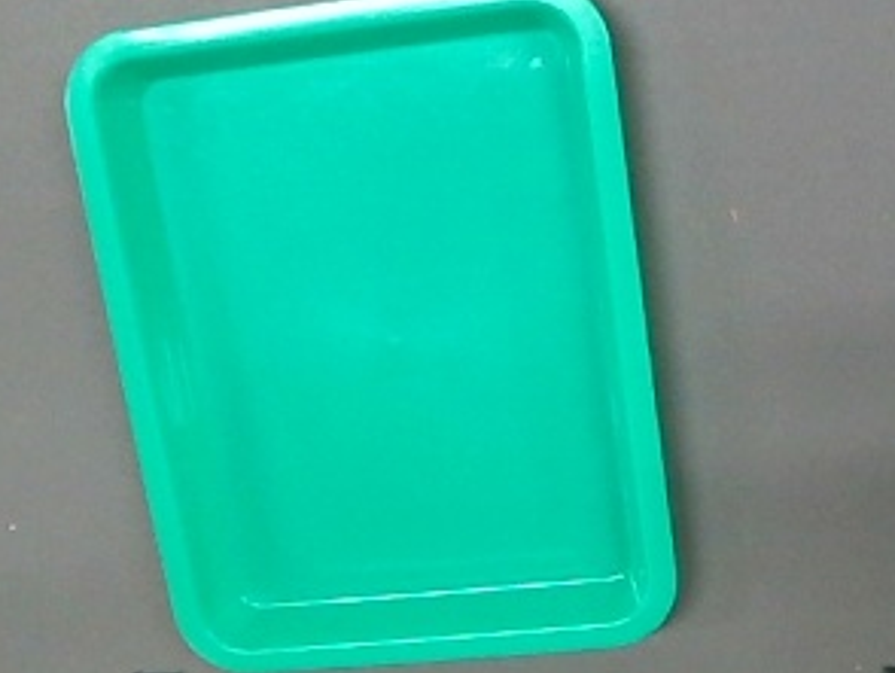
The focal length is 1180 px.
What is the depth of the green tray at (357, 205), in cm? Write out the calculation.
Real size ≈ 33.1 cm
Edges: (329, 5), (413, 660)
Apparent size = √((413 - 329)² + (660 - 5)²) = 660 px
Distance = focal length · real size / apparent size = 1180 · 33.1 / 660 = 59.2 cm
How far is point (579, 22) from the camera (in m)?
0.532
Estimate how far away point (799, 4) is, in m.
0.551
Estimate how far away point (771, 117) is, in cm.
56.3
